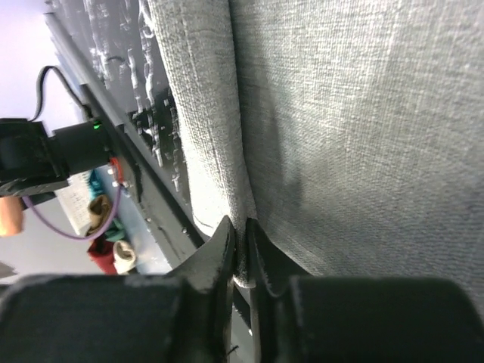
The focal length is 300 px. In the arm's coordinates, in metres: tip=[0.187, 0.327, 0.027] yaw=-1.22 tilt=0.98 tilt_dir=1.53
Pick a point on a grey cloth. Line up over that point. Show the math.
Grey cloth: pixel (361, 92)
Going straight down, the gripper lands at: (267, 211)
Gap right in the image ≈ 0.043 m
Gap up in the image ≈ 0.072 m
Image right, in the arm's axes = (cos(yaw), sin(yaw)) = (cos(-1.22), sin(-1.22)) = (0.344, -0.939)
Image up, in the arm's axes = (-sin(yaw), cos(yaw)) = (0.939, 0.344)
Move = gap right × image right + gap up × image up = 0.043 × (0.344, -0.939) + 0.072 × (0.939, 0.344) = (0.082, -0.016) m
Target = tip + move = (0.187, 0.327) + (0.082, -0.016) = (0.269, 0.311) m
Length of the move = √(0.082² + (-0.016)²) = 0.084 m
Lined up before the move (within 0.02 m)? 0.084 ≥ 0.02, so no
